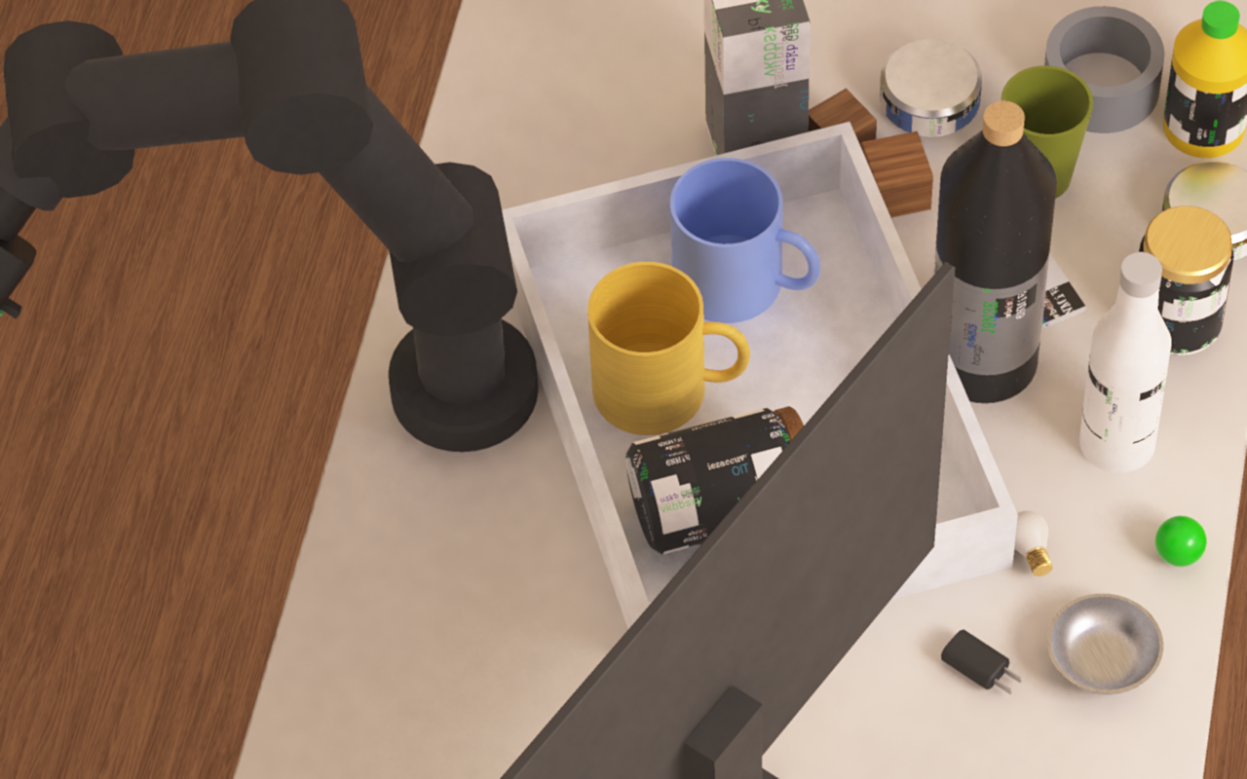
> Depth to the can at (930, 88), please.
Roughly 3.19 metres
> Do you think pixel (137, 2) or the ball at (1181, 540) is closer to the camera?
The ball at (1181, 540)
> Less than 4 metres between the lens and the jar at (1190, 274)? True or false?
True
> What is the true 3D distance from the ball at (1181, 540) to pixel (308, 38)?
Roughly 0.78 metres
